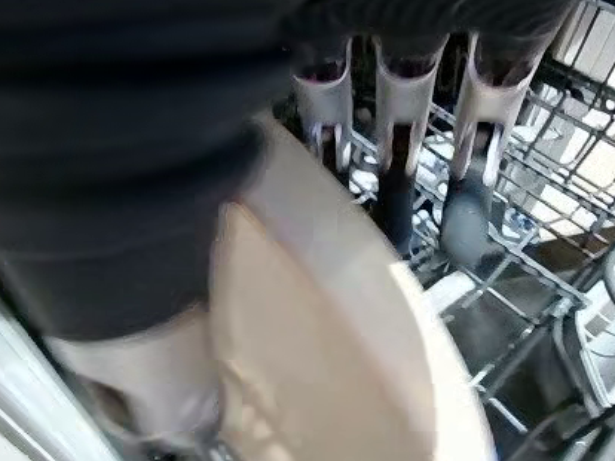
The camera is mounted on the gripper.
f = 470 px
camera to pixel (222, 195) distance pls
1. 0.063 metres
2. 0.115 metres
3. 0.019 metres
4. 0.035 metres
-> 1
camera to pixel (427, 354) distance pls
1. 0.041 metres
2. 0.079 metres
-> 2
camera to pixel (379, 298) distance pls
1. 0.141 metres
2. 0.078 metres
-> 2
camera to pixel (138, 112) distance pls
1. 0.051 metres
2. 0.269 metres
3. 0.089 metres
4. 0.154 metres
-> 1
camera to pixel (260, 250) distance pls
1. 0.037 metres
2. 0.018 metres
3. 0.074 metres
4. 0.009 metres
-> 3
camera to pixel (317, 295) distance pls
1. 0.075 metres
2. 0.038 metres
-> 1
